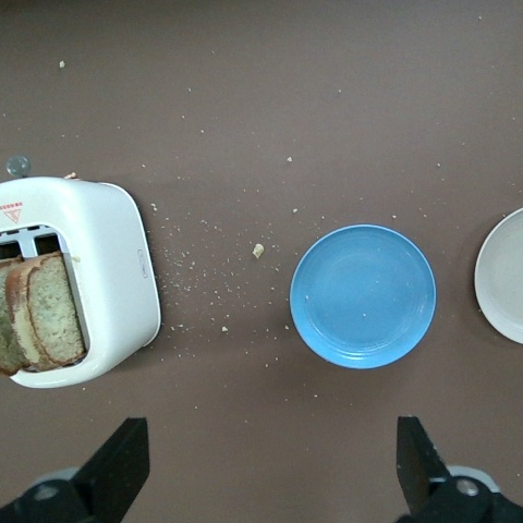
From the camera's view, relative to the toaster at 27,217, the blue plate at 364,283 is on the right.
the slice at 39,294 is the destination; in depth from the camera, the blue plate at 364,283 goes closer
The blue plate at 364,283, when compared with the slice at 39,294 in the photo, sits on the right.
